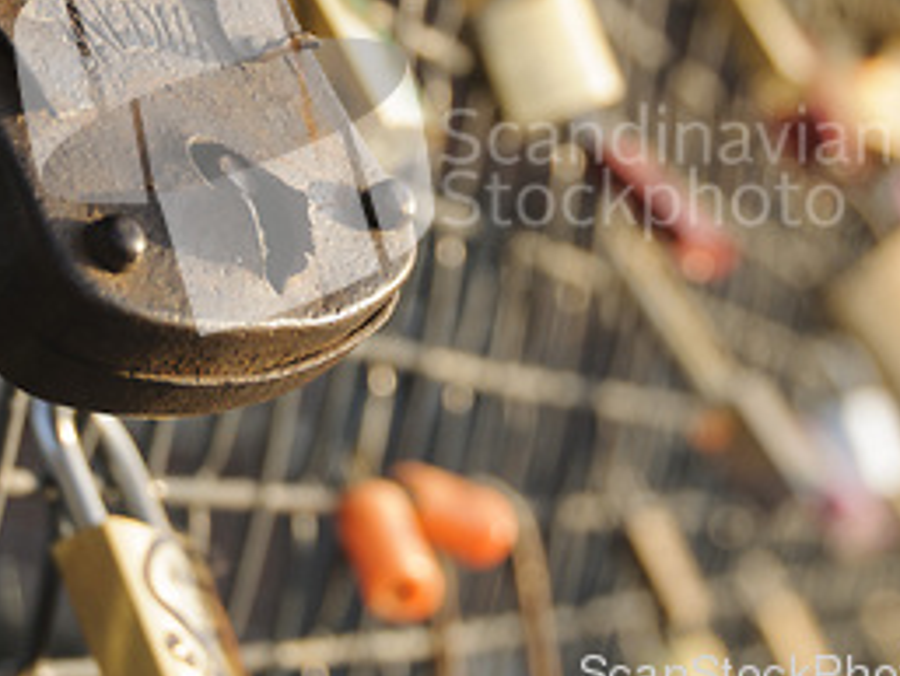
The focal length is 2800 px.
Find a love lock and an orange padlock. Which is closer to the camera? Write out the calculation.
Love lock: pixel (75, 85), depth ≈ 33.2 cm
Orange padlock: pixel (390, 551), depth ≈ 51.2 cm
Depths: 33.2 < 51.2
Answer: love lock
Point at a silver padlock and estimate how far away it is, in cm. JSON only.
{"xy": [548, 50], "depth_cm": 55.1}
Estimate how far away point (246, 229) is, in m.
0.337
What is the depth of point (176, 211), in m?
0.333
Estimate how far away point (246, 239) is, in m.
0.337
